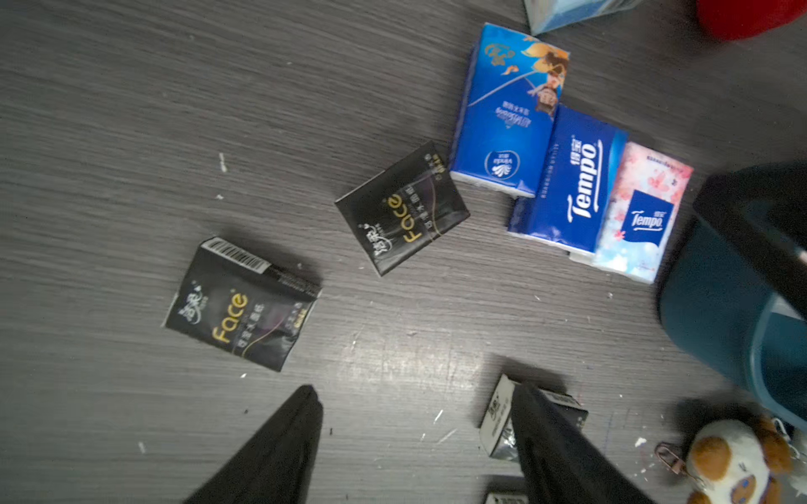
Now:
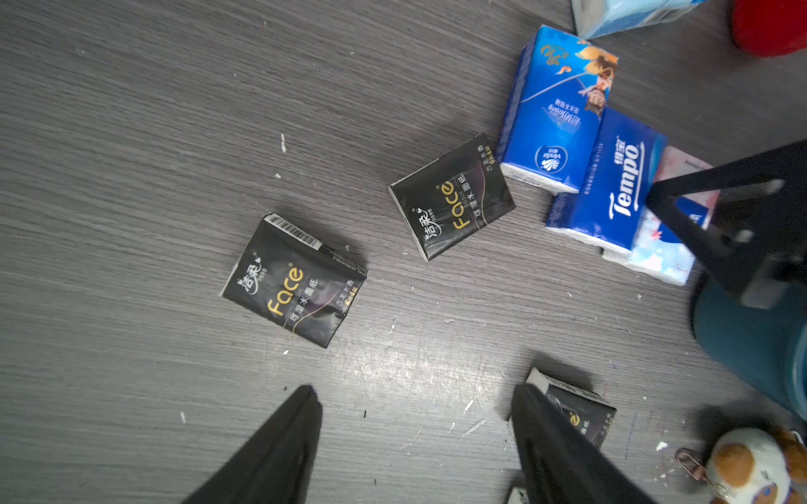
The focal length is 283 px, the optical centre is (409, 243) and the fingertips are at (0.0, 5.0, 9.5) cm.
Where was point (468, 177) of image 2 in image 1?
[417, 188]
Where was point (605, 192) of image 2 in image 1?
[562, 195]
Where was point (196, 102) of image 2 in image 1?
[125, 125]
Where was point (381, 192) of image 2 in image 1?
[331, 207]
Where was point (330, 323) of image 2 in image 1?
[281, 347]
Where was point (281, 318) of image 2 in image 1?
[229, 346]
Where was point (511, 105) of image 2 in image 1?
[461, 108]
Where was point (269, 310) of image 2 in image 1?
[215, 338]
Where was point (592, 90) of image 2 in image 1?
[543, 89]
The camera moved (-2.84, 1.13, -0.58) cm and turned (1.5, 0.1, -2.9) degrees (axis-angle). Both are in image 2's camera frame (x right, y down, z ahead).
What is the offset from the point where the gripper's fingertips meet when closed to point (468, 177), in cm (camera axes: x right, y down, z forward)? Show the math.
Match in image 1: (417, 188)
Lens distortion: small
With the camera's turn undone = (417, 188) rotated by (-1.5, -0.1, 2.9) degrees = (419, 196)
Disparity in x = 419 - 468 = -49 px
Pixels from centre = 419 - 409 = 10 px
Depth = (focal length * move right - pixels from centre * move ahead) / disparity = (283 * (-2.84) - 10 * (-0.58)) / (-49) = (-803.72 - (-5.8)) / (-49) = -797.92 / (-49) = 16.3 cm
Right of the camera ~ 3.4 cm
Down from the camera ~ -3.6 cm
From the fingertips = (right, down, depth) - fingertips = (3.4, -3.6, 16.3) - (0.0, 5.0, 9.5) = (3.4, -8.6, 6.8) cm
Between the fingers? no
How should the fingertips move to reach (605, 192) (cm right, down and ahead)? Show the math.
Match in image 1: (562, 195)
Lens distortion: small
With the camera's turn undone = (562, 195) rotated by (-1.5, -0.1, 2.9) degrees = (563, 210)
Disparity in x = 563 - 605 = -42 px
Pixels from centre = 563 - 409 = 154 px
Depth = (focal length * move right - pixels from centre * move ahead) / disparity = (283 * (-2.84) - 154 * (-0.58)) / (-42) = (-803.72 - (-89.32)) / (-42) = -714.4 / (-42) = 17.0 cm
Right of the camera ~ 11.8 cm
Down from the camera ~ -2.9 cm
From the fingertips = (right, down, depth) - fingertips = (11.8, -2.9, 17.0) - (0.0, 5.0, 9.5) = (11.8, -7.9, 7.5) cm
Between the fingers? no
